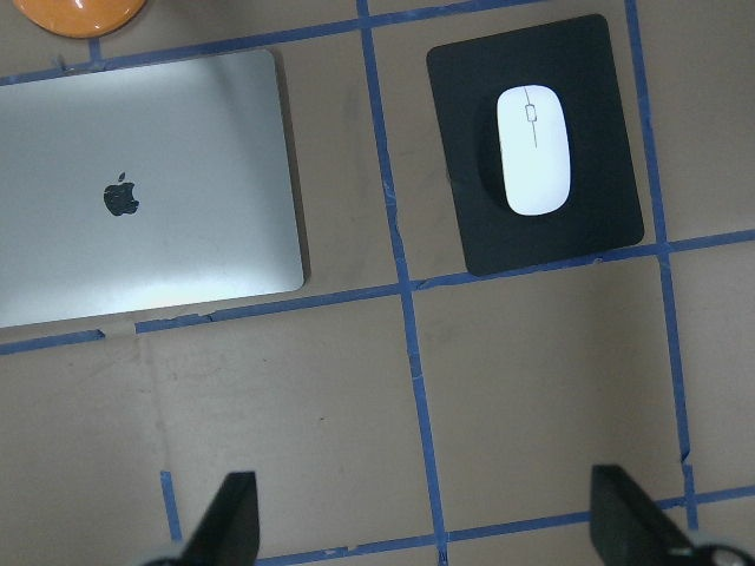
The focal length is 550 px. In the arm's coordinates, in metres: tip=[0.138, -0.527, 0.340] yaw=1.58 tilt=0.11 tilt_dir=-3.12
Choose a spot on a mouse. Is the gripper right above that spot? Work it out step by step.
Mouse: at (533, 138)
Going straight down, the gripper lands at: (395, 347)
Offset right in the picture ≈ 0.122 m
Offset up in the picture ≈ 0.180 m
Picture right, in the arm's axes = (cos(yaw), sin(yaw)) = (cos(1.58), sin(1.58)) = (-0.009, 1.000)
Picture up, in the arm's axes = (-sin(yaw), cos(yaw)) = (-1.000, -0.009)
Move = offset right × picture right + offset up × picture up = 0.122 × (-0.009, 1.000) + 0.180 × (-1.000, -0.009) = (-0.181, 0.120) m
Goal = tip + move = (0.138, -0.527) + (-0.181, 0.120) = (-0.043, -0.407) m
Distance to move = √((-0.181)² + 0.120²) = 0.217 m
Lined up (within 0.02 m)? 0.217 ≥ 0.02, so no
